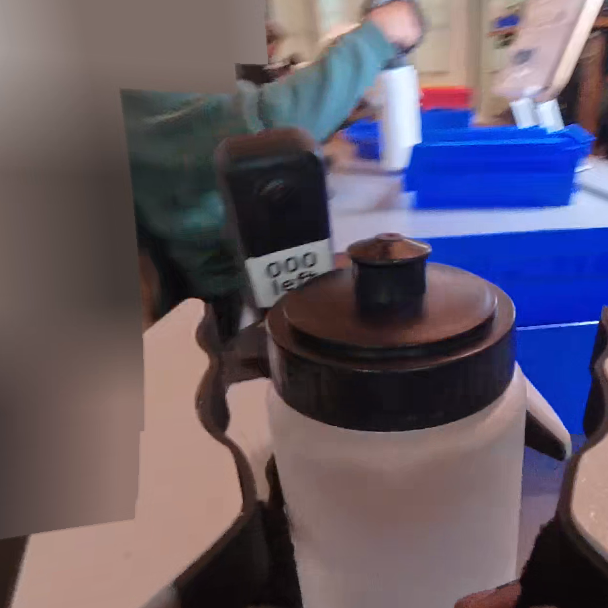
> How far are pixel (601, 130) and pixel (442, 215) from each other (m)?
4.26 m
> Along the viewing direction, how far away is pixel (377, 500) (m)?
0.12 m
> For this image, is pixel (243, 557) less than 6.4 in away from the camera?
yes
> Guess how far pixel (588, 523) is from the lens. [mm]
64 mm
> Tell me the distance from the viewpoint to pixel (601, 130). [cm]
420 cm
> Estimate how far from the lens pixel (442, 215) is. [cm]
85 cm
